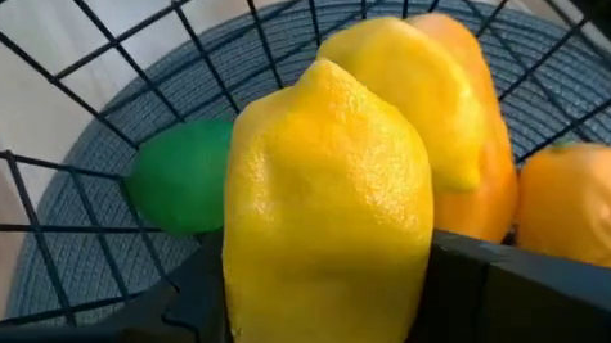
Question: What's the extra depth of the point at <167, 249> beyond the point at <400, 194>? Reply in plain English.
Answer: Around 0.133 metres deeper.

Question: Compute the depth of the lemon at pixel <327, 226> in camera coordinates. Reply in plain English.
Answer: Roughly 0.077 metres from the viewpoint.

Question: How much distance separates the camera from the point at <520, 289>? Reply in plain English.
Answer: Roughly 0.057 metres from the viewpoint.

